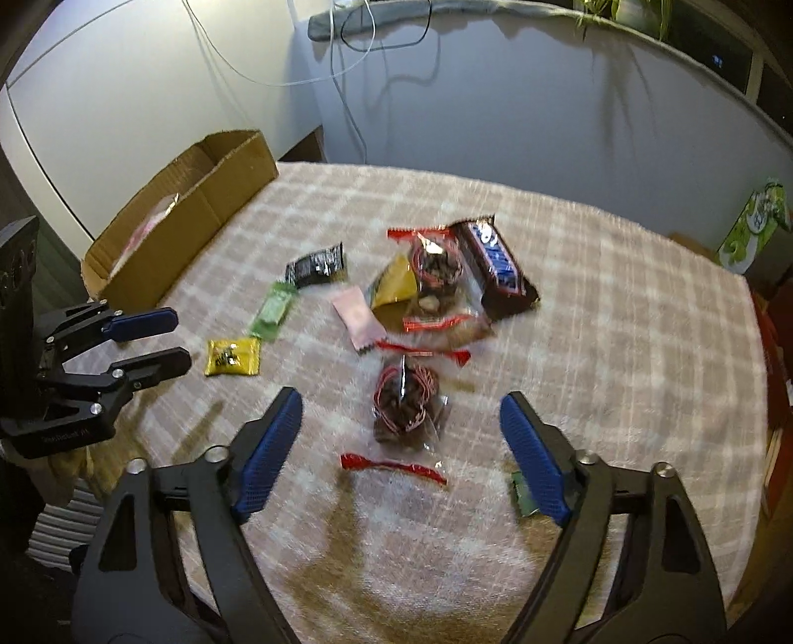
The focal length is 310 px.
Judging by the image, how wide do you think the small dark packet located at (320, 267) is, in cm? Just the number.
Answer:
2.5
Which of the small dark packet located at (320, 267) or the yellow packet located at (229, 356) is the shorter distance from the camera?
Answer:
yellow packet
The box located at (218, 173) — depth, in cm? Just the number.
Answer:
24.7
